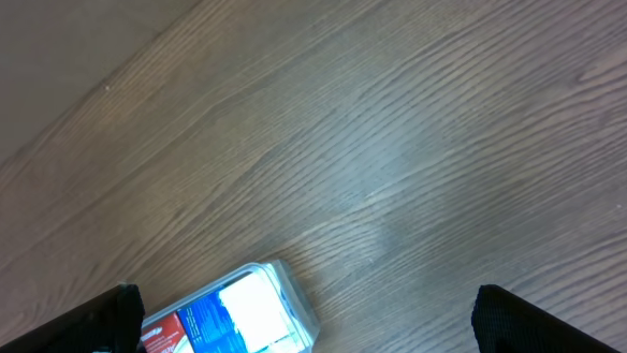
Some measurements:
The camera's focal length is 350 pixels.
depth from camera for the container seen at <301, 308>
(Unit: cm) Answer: 43.7 cm.
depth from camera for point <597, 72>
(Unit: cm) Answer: 38.4 cm.
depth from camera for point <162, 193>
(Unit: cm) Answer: 52.1 cm.
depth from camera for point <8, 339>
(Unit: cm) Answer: 59.3 cm.
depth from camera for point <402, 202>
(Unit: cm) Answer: 43.2 cm.
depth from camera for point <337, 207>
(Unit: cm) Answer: 45.3 cm.
